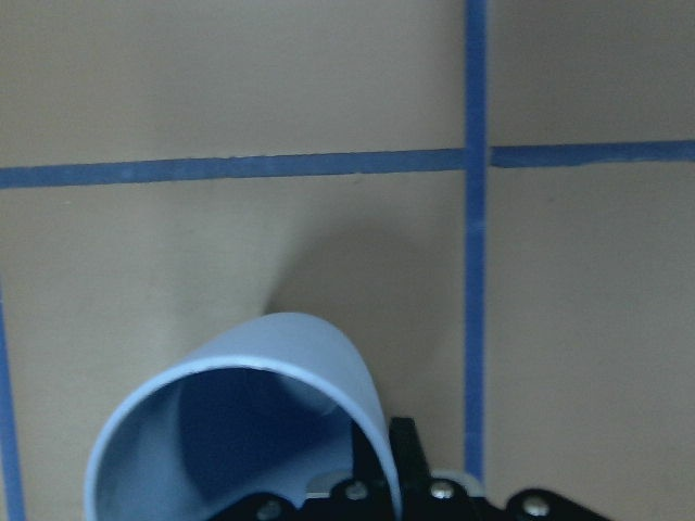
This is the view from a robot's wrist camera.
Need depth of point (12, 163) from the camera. approx. 238mm
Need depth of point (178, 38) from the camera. approx. 231mm
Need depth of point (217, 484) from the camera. approx. 186mm
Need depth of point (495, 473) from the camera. approx. 253mm
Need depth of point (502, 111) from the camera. approx. 233mm
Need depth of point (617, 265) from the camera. approx. 240mm
